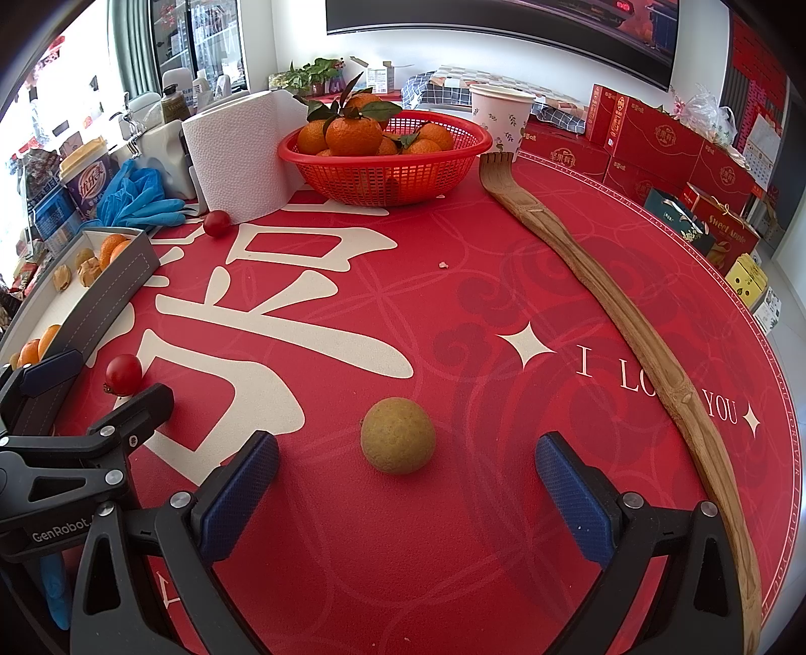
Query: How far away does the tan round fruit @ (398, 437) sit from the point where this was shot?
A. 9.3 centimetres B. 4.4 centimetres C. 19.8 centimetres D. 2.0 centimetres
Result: A
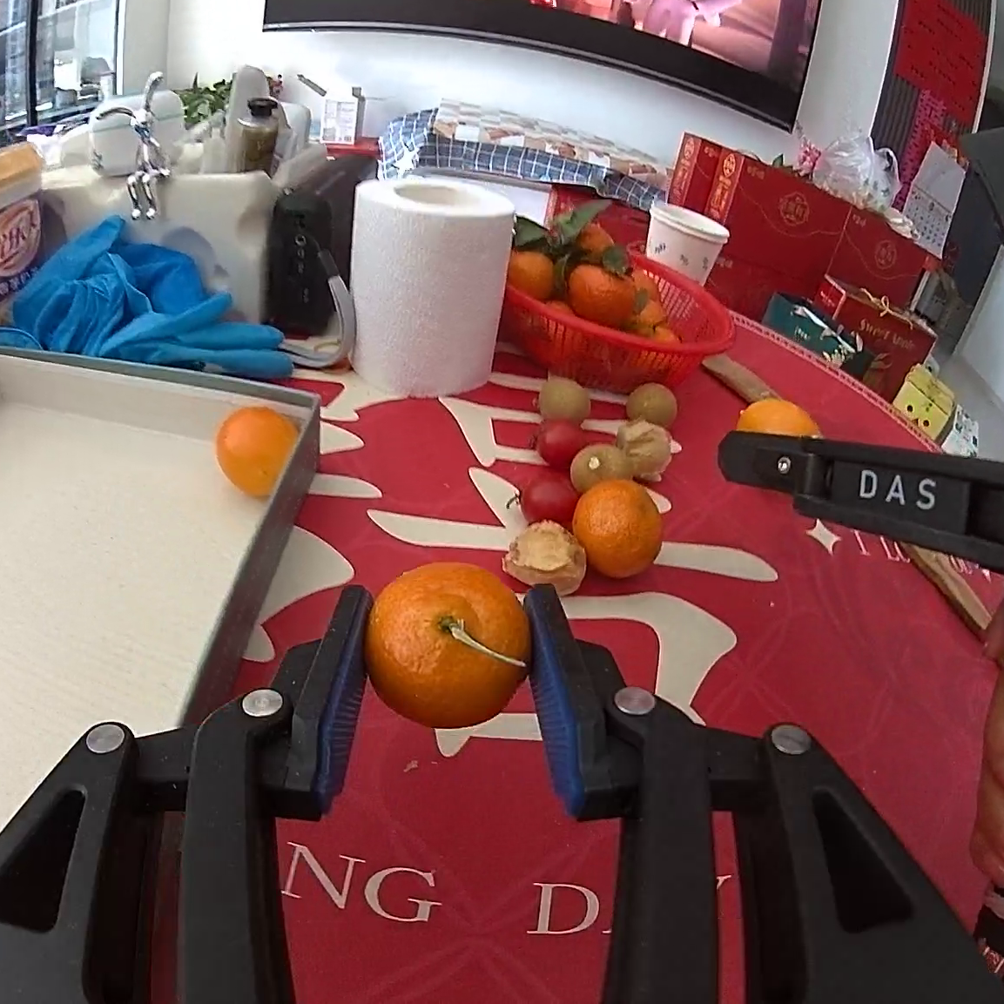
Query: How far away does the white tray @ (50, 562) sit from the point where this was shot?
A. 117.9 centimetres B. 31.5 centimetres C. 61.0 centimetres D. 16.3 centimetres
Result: D
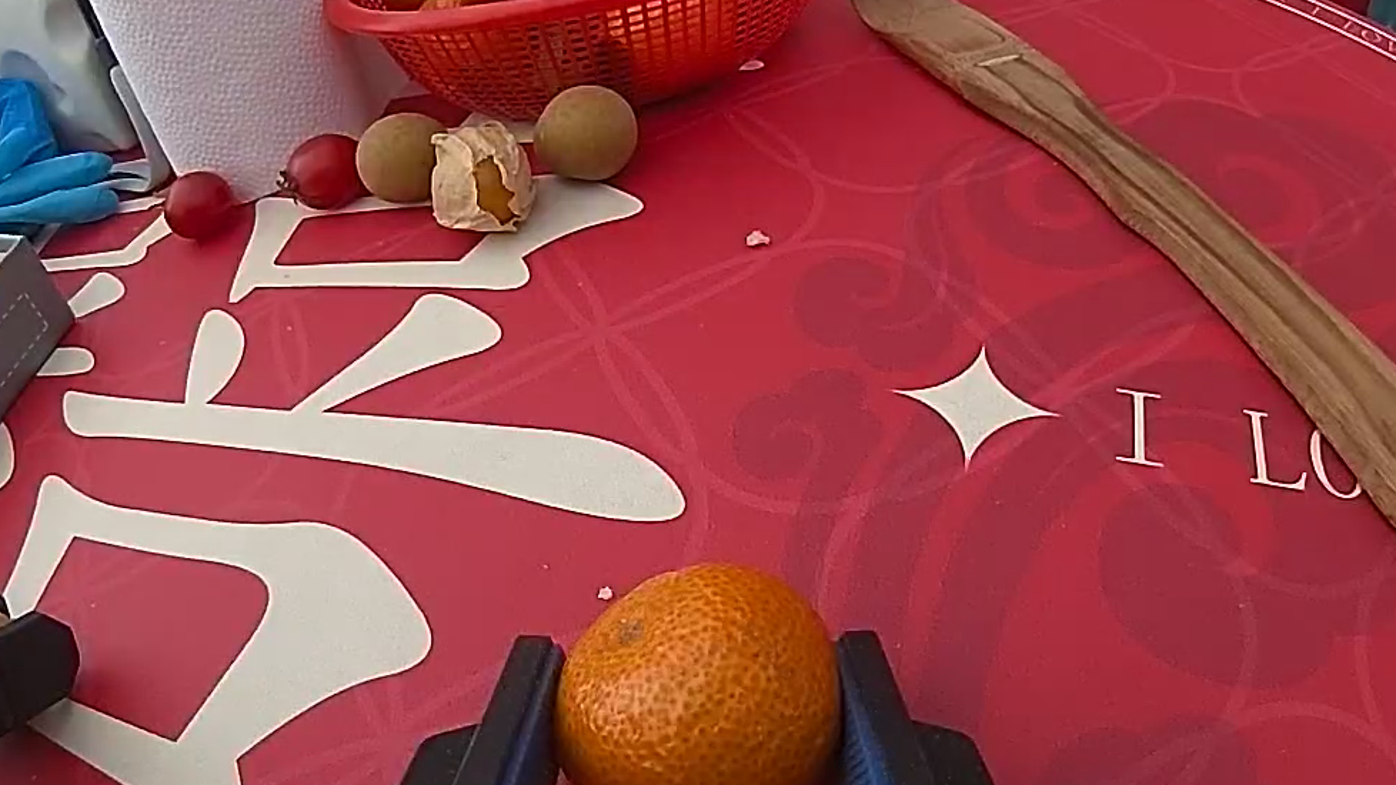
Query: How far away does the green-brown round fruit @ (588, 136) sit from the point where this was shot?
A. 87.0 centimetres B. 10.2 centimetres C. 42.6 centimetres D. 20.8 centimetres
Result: D
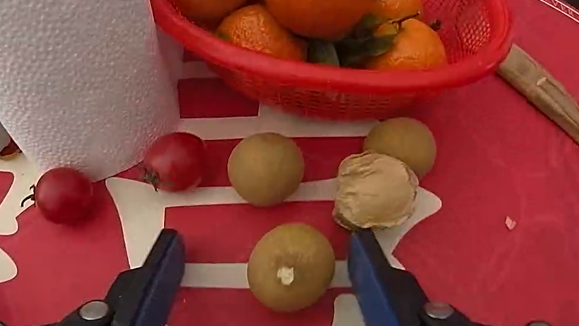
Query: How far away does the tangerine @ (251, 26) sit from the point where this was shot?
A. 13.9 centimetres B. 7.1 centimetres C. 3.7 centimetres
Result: A
